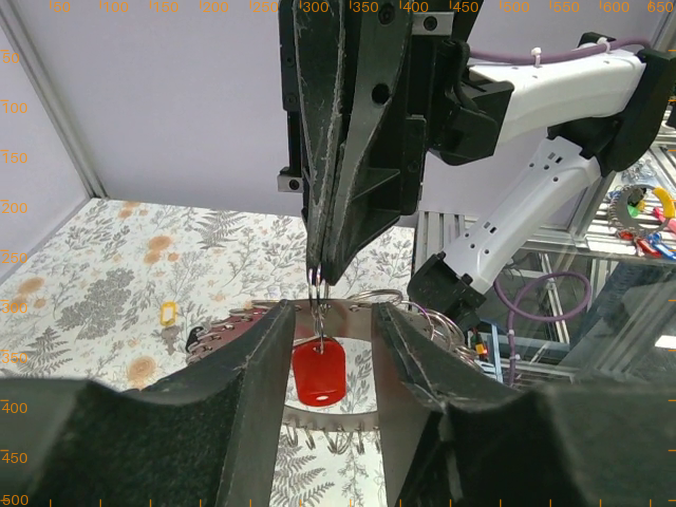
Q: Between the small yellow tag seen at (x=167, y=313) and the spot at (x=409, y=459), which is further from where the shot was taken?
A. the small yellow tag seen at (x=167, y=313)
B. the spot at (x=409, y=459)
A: A.
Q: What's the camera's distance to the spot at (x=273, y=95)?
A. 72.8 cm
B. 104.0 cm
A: A.
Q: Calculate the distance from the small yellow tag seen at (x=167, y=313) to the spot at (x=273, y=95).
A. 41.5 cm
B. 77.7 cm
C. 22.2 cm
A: A.
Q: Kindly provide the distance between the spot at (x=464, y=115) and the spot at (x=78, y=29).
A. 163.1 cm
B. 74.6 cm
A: B.
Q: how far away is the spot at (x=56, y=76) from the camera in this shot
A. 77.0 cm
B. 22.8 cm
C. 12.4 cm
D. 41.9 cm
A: A.
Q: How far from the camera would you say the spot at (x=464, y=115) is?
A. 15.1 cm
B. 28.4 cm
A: B.
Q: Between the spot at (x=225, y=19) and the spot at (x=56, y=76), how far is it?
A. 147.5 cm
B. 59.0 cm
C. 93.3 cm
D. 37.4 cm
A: D.
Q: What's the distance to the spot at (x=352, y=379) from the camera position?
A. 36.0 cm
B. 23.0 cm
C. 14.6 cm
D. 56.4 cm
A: D.
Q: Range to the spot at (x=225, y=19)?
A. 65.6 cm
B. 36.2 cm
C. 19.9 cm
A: A.
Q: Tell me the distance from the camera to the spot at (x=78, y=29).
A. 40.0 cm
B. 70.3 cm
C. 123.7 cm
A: B.
